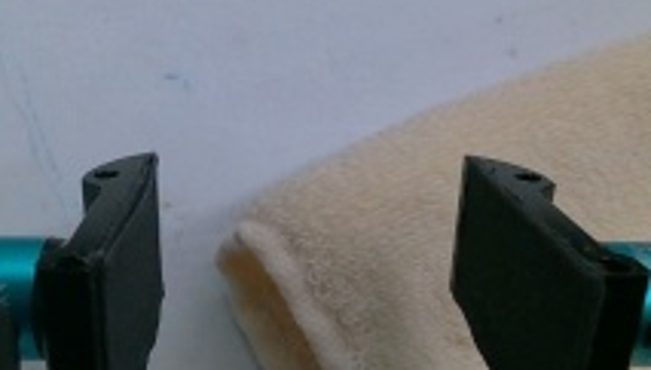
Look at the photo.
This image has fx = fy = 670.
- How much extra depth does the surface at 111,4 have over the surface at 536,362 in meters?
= 0.081
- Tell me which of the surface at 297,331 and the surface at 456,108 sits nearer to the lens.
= surface at 297,331
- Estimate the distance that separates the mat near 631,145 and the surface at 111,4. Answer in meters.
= 0.140
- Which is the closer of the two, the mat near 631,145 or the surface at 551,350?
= surface at 551,350
